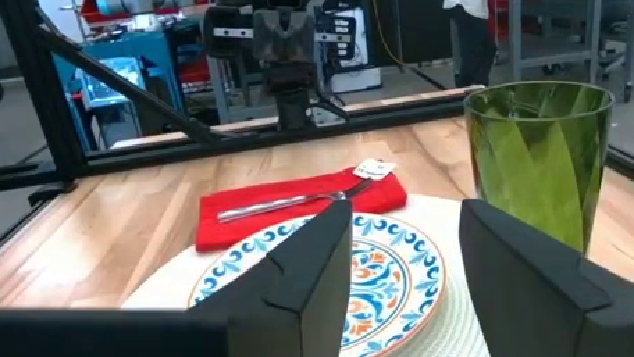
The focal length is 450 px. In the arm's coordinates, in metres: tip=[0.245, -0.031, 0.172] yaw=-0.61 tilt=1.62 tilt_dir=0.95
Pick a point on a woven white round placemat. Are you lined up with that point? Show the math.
Woven white round placemat: pixel (445, 347)
Going straight down, the gripper lands: below the picture
Gap right in the picture ~ 0.025 m
Gap up in the picture ~ 0.144 m
Picture right, in the arm's axes = (cos(yaw), sin(yaw)) = (cos(-0.61), sin(-0.61)) = (0.820, -0.573)
Picture up, in the arm's axes = (-sin(yaw), cos(yaw)) = (0.573, 0.820)
Move = gap right * picture right + gap up * picture up = 0.025 * (0.820, -0.573) + 0.144 * (0.573, 0.820) = (0.103, 0.104) m
Target = tip + move = (0.245, -0.031) + (0.103, 0.104) = (0.348, 0.073) m
Length of the move = sqrt(0.103**2 + 0.104**2) = 0.146 m
Lined up (within 0.02 m)? 0.146 >= 0.02, so no
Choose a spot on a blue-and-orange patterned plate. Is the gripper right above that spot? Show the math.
Blue-and-orange patterned plate: pixel (398, 278)
Going straight down, the gripper lands: below the picture
Gap right in the picture ~ -0.001 m
Gap up in the picture ~ 0.213 m
Picture right, in the arm's axes = (cos(yaw), sin(yaw)) = (cos(-0.61), sin(-0.61)) = (0.820, -0.573)
Picture up, in the arm's axes = (-sin(yaw), cos(yaw)) = (0.573, 0.820)
Move = gap right * picture right + gap up * picture up = -0.001 * (0.820, -0.573) + 0.213 * (0.573, 0.820) = (0.121, 0.175) m
Target = tip + move = (0.245, -0.031) + (0.121, 0.175) = (0.366, 0.144) m
Length of the move = sqrt(0.121**2 + 0.175**2) = 0.213 m
Lined up (within 0.02 m)? 0.213 >= 0.02, so no
